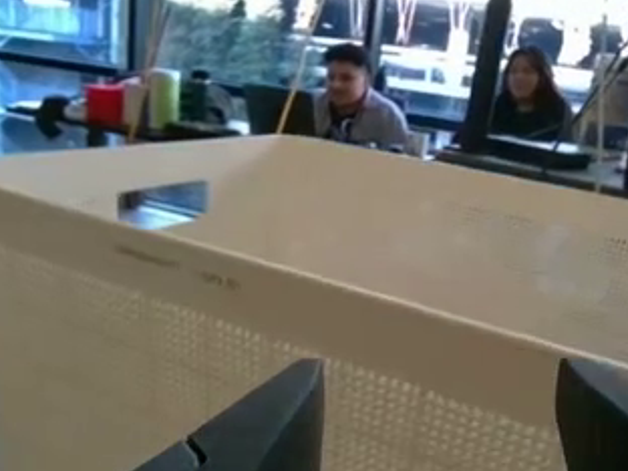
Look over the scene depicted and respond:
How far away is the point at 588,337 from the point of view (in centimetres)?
40.8

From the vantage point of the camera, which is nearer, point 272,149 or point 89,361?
point 89,361

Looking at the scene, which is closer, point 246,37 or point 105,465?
point 105,465

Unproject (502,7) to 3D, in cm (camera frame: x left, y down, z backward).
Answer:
(-32.1, -38.7, -110.7)

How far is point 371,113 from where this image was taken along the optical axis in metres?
2.72

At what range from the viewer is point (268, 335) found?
211 millimetres

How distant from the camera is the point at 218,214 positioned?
45.4cm

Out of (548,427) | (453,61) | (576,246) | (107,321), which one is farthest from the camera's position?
(453,61)

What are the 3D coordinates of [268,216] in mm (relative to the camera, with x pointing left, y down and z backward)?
(33, -14, -501)

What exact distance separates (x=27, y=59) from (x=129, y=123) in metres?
2.07

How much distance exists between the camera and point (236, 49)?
3675 mm

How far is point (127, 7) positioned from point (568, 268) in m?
3.91

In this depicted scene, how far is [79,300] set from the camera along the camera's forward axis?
0.839 feet

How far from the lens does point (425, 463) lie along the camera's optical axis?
0.19m

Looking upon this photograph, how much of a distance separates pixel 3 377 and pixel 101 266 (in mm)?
94

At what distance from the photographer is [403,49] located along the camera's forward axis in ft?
11.00

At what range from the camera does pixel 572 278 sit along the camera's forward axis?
41.2 centimetres

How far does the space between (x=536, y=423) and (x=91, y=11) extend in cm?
424.5

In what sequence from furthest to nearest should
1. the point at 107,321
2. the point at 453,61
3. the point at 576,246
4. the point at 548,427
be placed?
the point at 453,61
the point at 576,246
the point at 107,321
the point at 548,427

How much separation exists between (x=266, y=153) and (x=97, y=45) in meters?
3.84

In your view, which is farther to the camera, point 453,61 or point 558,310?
point 453,61

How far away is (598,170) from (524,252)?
2.382 ft

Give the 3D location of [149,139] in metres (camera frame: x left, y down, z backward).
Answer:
(0.592, -0.345, -2.455)
